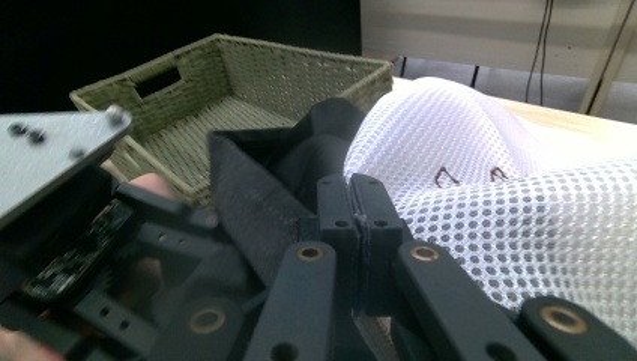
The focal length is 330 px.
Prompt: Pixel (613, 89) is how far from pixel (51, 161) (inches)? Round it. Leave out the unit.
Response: 63

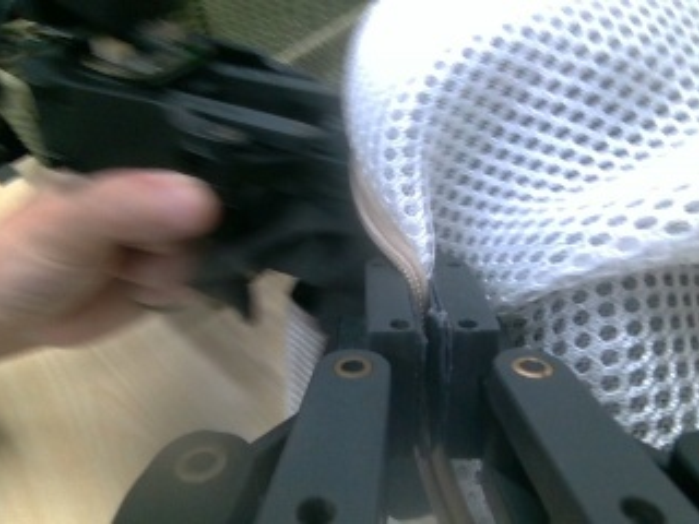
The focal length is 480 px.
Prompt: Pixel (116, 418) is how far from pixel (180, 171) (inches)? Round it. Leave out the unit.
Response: 7

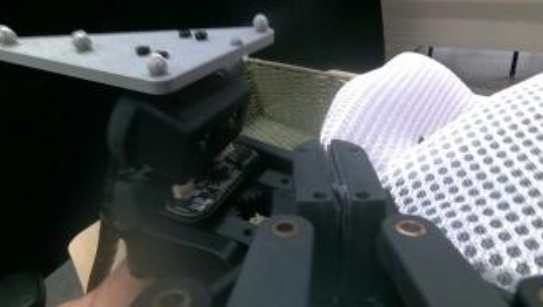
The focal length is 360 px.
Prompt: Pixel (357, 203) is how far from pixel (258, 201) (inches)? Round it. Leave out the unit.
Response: 3

